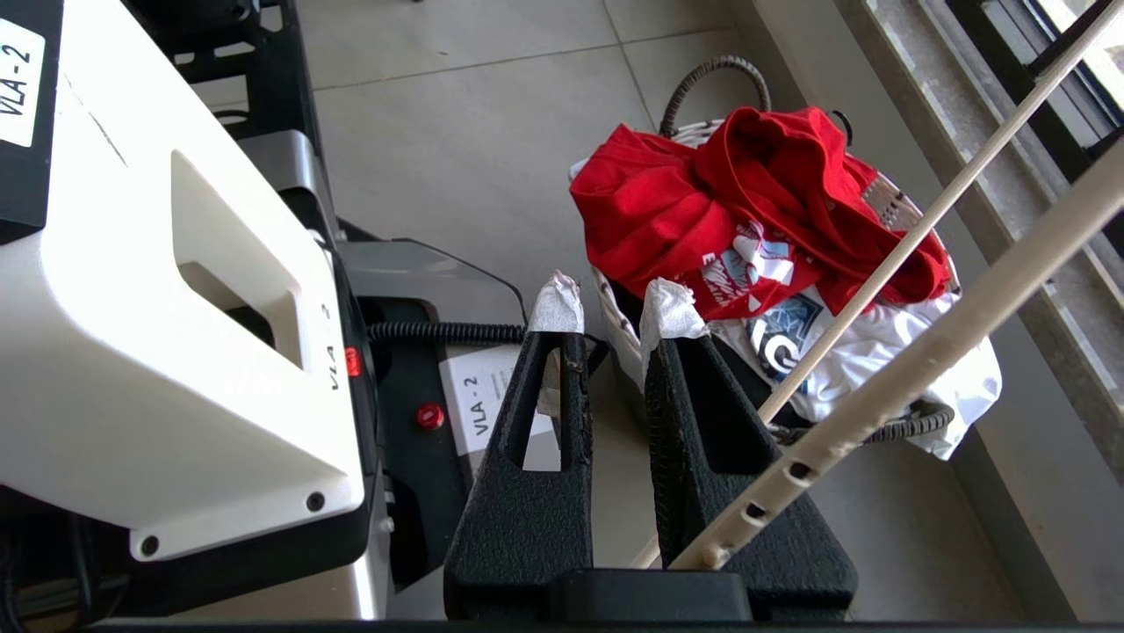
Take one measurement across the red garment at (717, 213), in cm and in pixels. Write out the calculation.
True size ~ 26.9 cm
Edge pixels: (584, 220), (869, 206)
Size in the image = sqrt((869 - 584)**2 + (220 - 206)**2) = 285 px
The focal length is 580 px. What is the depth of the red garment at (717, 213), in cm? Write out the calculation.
Depth = focal length * true size / size in the image = 580 * 26.9 / 285 = 54.7 cm
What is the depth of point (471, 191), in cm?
99.6
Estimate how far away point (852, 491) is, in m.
0.829
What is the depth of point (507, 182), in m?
1.005
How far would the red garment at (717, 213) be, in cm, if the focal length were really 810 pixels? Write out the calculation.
Depth = focal length * true size / size in the image = 810 * 26.9 / 285 = 76.5 cm
